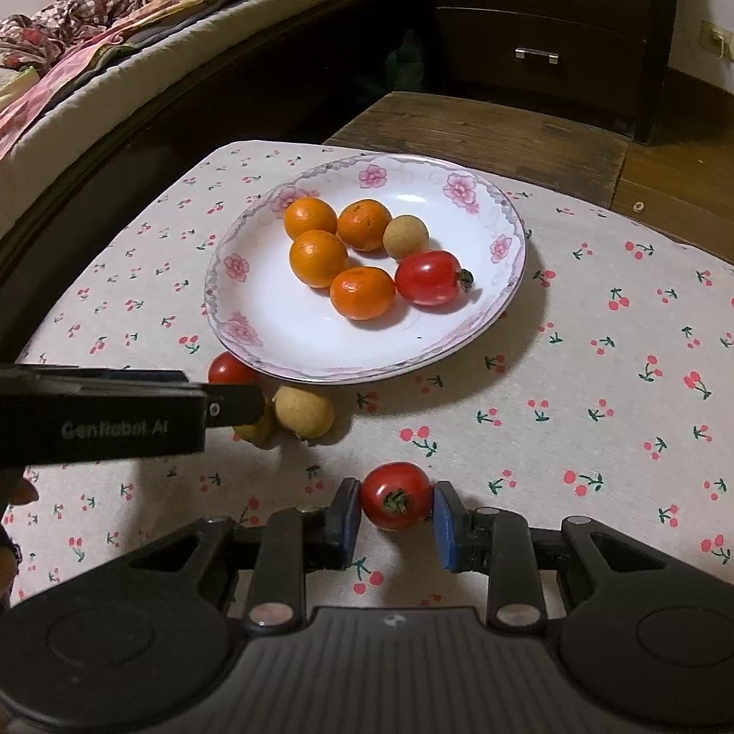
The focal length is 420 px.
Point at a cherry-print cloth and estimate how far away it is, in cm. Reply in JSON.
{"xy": [643, 367], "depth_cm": 19.8}
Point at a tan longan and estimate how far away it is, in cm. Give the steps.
Pixel: (405, 236)
Edges: (382, 245), (426, 226)
Span in pixels = √((426 - 382)² + (245 - 226)²) = 48 px
True span ≈ 2.8 cm
Depth = focal length · true span / span in pixels = 420 · 2.8 / 48 = 24.5 cm
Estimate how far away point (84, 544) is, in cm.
19.6
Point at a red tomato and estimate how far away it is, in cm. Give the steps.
Pixel: (428, 277)
Edges: (394, 278), (460, 278)
Span in pixels = 460 - 394 = 66 px
True span ≈ 3.5 cm
Depth = focal length · true span / span in pixels = 420 · 3.5 / 66 = 22.3 cm
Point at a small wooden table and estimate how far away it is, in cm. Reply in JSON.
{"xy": [475, 130], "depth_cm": 34.4}
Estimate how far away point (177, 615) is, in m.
0.05
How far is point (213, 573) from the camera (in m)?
0.07
